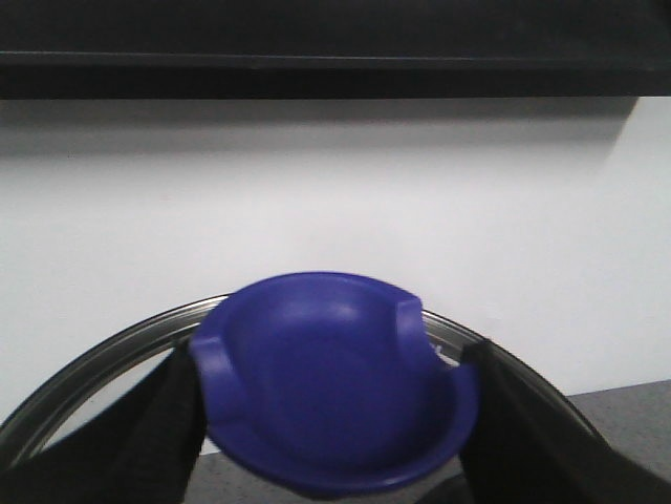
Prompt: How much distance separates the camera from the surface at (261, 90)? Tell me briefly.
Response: Approximately 27 centimetres.

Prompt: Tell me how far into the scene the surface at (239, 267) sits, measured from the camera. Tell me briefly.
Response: Depth: 38 centimetres.

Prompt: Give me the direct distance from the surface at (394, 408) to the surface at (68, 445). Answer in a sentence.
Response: My estimate is 6 centimetres.

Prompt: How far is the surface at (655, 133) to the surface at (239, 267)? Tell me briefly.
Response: Best guess: 35 centimetres.

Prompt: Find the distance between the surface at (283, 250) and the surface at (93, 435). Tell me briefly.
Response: Estimated: 31 centimetres.

